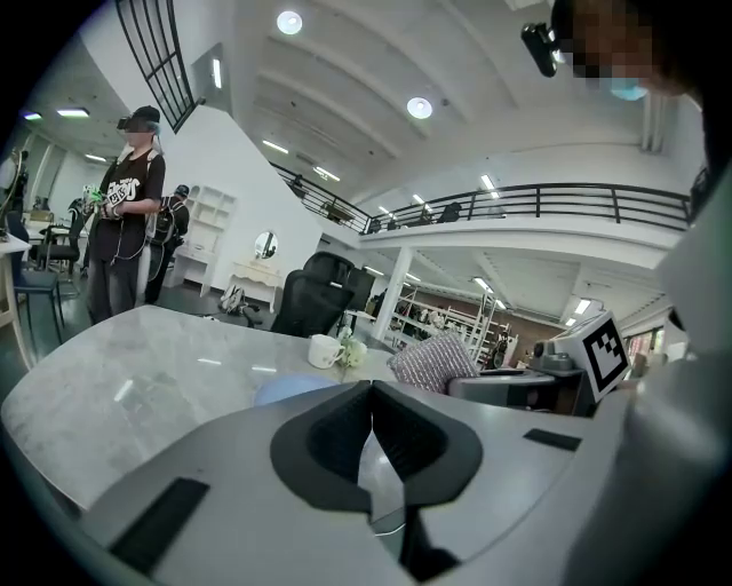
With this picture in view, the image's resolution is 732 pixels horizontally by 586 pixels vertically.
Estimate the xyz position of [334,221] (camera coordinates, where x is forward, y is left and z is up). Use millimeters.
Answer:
(4970, 1057, 2305)

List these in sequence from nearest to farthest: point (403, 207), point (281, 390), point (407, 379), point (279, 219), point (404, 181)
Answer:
point (407, 379)
point (281, 390)
point (279, 219)
point (404, 181)
point (403, 207)

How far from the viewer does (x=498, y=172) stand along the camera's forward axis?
279.1cm

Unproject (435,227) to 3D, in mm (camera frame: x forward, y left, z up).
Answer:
(3196, -1320, 1396)

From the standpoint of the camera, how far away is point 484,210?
2.844 metres

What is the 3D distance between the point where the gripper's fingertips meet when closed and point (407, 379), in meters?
0.063

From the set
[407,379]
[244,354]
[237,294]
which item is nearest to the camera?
[407,379]

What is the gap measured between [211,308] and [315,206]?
12.979 ft

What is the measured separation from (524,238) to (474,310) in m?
2.817

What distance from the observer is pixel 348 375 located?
0.553 metres

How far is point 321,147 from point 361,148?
1.194m

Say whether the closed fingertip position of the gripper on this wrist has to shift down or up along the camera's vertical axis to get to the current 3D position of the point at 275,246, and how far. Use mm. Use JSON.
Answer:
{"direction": "up", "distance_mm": 1066}

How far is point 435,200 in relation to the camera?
11.698ft

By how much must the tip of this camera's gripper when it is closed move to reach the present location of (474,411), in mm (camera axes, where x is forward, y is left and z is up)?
(-54, -34, 7)

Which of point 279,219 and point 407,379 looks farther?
point 279,219

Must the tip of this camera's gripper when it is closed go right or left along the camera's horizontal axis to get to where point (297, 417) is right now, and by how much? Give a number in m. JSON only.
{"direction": "left", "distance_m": 0.036}

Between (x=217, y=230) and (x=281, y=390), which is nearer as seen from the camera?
(x=281, y=390)

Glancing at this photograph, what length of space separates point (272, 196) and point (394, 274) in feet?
10.351

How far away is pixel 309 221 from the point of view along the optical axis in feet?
11.523

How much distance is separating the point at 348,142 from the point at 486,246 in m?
4.759

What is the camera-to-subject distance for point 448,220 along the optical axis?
3255 mm

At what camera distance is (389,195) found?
193.38 inches

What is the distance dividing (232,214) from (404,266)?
375.6 cm

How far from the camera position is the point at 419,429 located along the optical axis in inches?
2.42

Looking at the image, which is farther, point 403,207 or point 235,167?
point 403,207

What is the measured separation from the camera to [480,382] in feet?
0.439

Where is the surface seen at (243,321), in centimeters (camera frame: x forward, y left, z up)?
(223.7, 188.4, -36.2)
